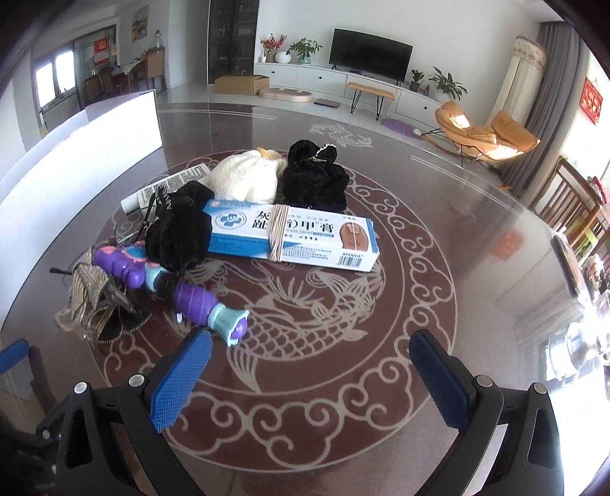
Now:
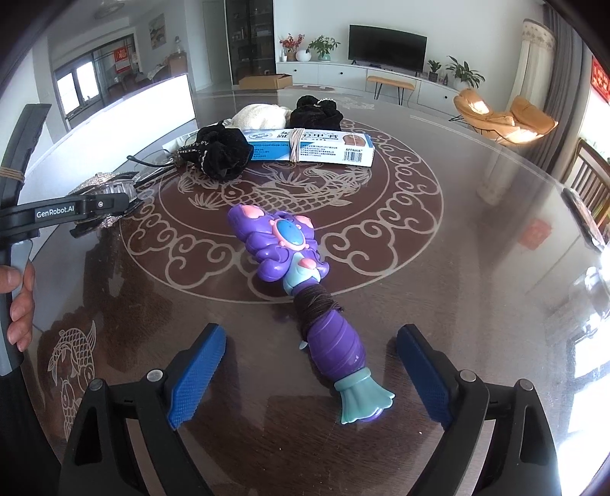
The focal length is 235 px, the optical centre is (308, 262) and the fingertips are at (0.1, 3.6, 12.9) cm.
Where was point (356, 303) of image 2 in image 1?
[375, 459]
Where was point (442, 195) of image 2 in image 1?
[455, 300]
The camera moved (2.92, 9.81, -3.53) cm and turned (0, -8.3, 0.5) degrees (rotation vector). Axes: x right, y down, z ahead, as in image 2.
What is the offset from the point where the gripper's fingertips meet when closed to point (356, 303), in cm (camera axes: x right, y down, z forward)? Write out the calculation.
Match in image 1: (375, 459)
Lens distortion: too large to triangulate
Depth by eye ≈ 13.2 cm
Right of the camera = (x - centre x) * depth / focal length = (356 - 308) * 13.2 / 235 = 2.7 cm
Down from the camera = (y - centre y) * depth / focal length = (303 - 262) * 13.2 / 235 = 2.3 cm
From the fingertips = (right, down, depth) - fingertips = (2.7, 2.3, 13.2) - (0.1, 3.6, 12.9) = (2.6, -1.3, 0.3) cm
If I closed now, would that point be between the fingertips? maybe
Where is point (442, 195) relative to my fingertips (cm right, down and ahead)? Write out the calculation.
Match in image 1: (455, 300)
Lens distortion: too large to triangulate
Depth by eye ≈ 19.7 cm
Right of the camera ≈ 13.1 cm
Down from the camera ≈ -6.5 cm
From the fingertips = (right, down, depth) - fingertips = (13.1, -6.5, 19.7) - (0.1, 3.6, 12.9) = (13.0, -10.1, 6.8) cm
If I closed now, would that point be between the fingertips? no
